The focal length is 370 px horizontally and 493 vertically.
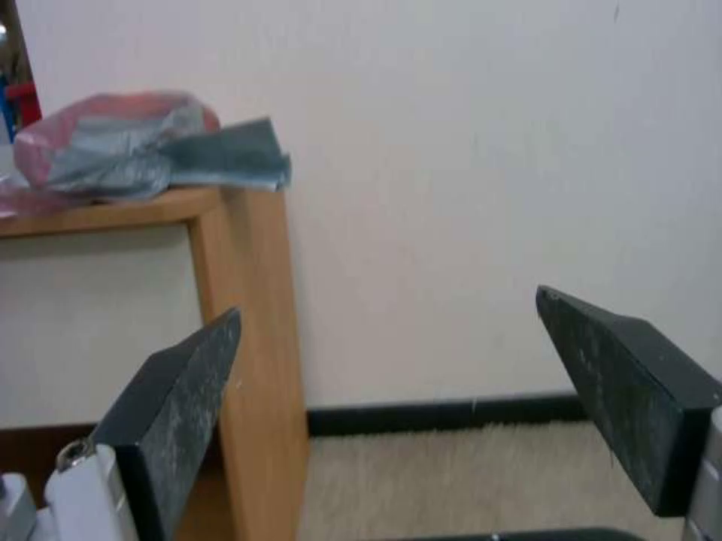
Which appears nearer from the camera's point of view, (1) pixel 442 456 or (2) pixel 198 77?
(2) pixel 198 77

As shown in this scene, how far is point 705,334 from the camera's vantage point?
77.1 cm

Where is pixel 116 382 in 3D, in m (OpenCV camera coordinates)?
(-0.253, 0.084, 0.373)

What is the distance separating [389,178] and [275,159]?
0.32 metres

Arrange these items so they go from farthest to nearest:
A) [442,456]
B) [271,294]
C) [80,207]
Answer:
[442,456]
[271,294]
[80,207]

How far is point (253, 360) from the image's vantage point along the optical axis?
0.44m

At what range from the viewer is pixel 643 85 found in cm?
64.7

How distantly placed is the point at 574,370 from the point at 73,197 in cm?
38.5

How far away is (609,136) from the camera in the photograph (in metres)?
0.67

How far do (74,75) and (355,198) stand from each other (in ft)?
1.67

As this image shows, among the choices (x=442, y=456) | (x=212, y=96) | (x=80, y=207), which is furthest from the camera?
(x=442, y=456)

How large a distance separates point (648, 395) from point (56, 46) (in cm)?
84.7

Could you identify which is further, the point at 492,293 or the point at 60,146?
the point at 492,293

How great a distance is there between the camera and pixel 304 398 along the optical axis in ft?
2.57

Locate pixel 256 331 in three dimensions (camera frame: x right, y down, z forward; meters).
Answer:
(-0.132, 0.055, 0.456)

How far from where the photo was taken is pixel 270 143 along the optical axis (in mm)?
386

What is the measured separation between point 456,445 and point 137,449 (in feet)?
2.60

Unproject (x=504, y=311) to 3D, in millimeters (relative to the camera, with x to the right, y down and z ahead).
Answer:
(287, 59, 748)

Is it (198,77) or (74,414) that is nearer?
(74,414)

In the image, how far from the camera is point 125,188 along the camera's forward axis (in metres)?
0.33

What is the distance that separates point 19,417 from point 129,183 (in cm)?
23.5

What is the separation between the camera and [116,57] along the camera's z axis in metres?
0.62

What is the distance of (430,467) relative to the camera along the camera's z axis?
0.74 metres
